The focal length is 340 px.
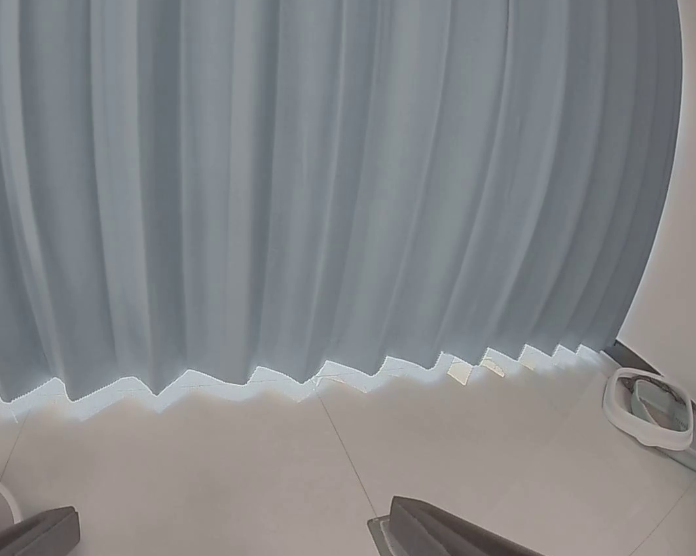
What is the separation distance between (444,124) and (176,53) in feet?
1.90

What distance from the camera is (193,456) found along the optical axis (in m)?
0.61

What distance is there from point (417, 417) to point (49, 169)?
102.7 cm

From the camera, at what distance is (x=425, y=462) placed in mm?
735

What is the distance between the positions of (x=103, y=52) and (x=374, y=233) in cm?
69.3

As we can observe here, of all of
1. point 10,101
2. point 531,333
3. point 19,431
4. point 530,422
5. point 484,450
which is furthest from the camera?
point 531,333

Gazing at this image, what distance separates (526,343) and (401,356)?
0.50 meters

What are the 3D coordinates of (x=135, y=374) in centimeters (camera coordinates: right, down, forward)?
(-55.2, 24.3, 74.7)

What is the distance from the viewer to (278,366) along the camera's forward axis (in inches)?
34.50

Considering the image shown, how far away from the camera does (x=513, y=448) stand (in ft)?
2.72

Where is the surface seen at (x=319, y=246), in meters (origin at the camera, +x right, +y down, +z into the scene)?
(-0.060, -0.069, 0.763)

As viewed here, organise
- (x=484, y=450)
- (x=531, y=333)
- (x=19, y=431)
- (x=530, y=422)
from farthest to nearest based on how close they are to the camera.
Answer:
(x=531, y=333) → (x=530, y=422) → (x=484, y=450) → (x=19, y=431)

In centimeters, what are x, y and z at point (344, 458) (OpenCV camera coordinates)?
(1.0, 39.6, 70.4)

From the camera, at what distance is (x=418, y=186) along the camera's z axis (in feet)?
2.67

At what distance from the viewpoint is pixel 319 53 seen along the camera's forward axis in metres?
0.64

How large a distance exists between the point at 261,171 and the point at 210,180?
0.351 ft

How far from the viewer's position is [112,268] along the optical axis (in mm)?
646

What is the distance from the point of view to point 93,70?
0.50 metres

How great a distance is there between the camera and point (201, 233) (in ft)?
2.31

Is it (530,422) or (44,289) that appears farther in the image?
(530,422)

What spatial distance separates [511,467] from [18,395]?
1286 mm

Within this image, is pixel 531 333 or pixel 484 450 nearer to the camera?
pixel 484 450
